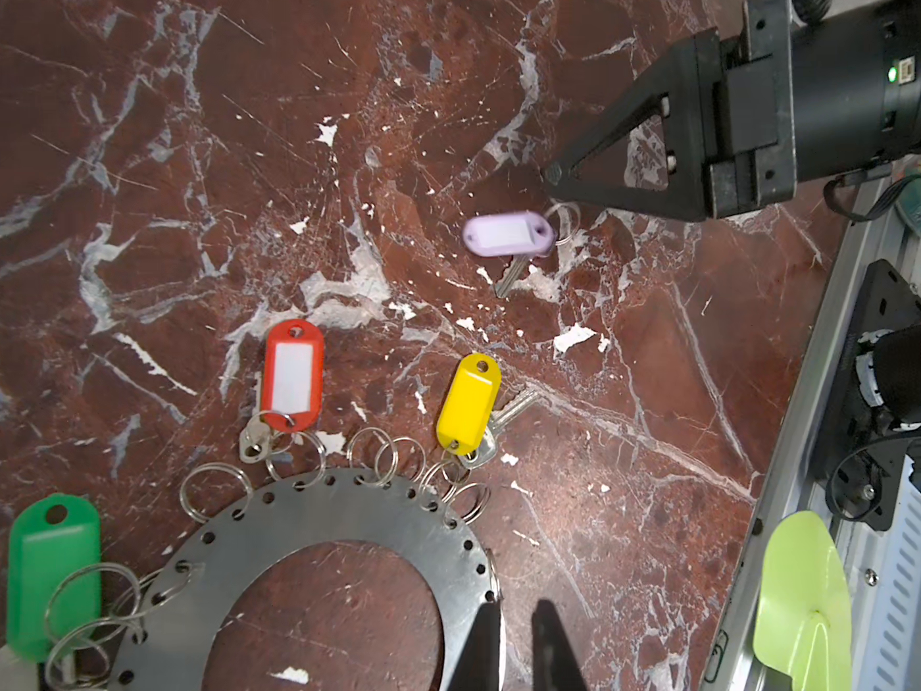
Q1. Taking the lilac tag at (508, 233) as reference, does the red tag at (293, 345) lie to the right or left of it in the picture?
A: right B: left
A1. B: left

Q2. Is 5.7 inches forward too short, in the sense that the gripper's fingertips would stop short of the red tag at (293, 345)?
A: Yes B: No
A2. B: No

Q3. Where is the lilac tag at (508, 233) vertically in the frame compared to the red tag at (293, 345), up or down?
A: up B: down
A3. A: up

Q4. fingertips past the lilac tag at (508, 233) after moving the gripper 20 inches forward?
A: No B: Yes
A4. B: Yes

